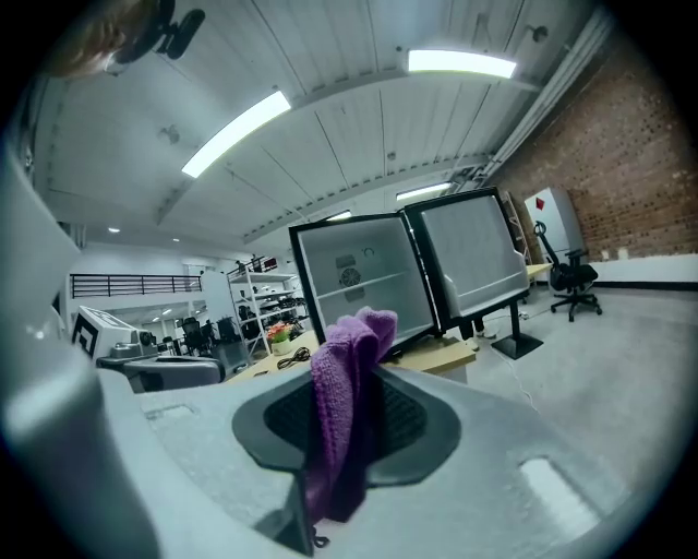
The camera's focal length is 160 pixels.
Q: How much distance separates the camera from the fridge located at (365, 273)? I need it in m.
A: Roughly 0.721m.
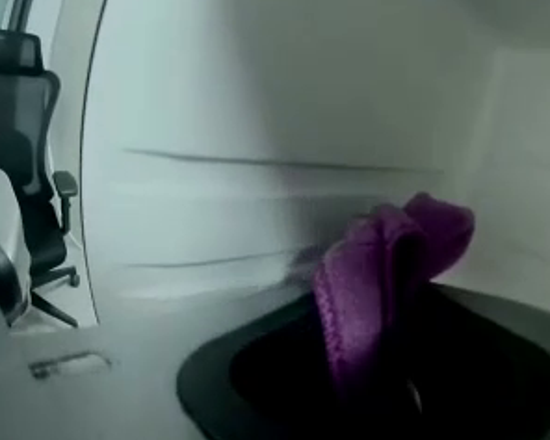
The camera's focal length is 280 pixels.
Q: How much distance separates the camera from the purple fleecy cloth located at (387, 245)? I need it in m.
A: Roughly 0.082m.
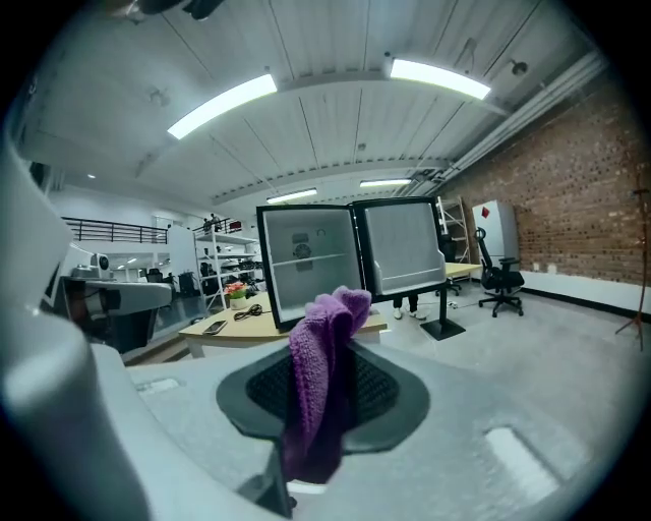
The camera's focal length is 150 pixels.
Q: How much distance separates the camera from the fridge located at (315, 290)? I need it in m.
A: Roughly 0.806m.
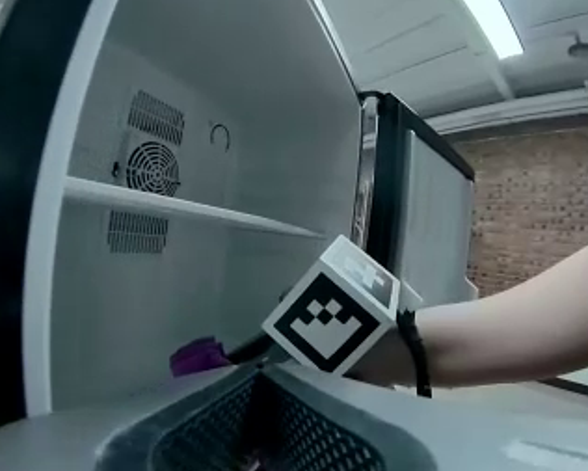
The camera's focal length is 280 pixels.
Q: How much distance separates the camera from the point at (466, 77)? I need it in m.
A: Roughly 2.485m.
